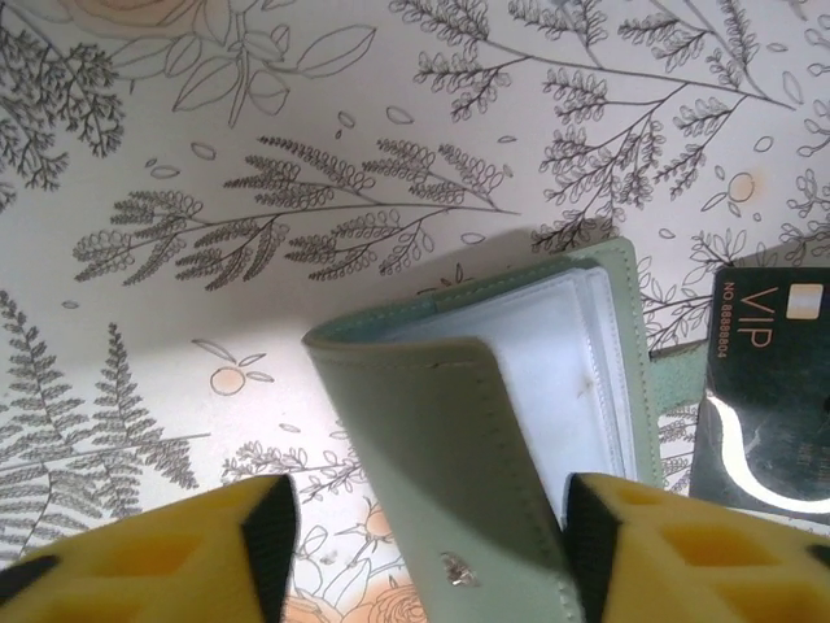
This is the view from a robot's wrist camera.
**Question:** By how much should the gripper move forward to bring its tips level with the dark VIP credit card at (761, 441)?
**Answer:** 5.9 cm.

**Question:** Operator question: is the dark VIP credit card at (761, 441) on the right of the gripper?
**Answer:** Yes.

**Question:** To reach the sage-green folding card holder at (474, 390), how far do I go left or right, up or down, forward or back?
**Answer:** Right 0.8 cm, up 1.8 cm, forward 0.8 cm.

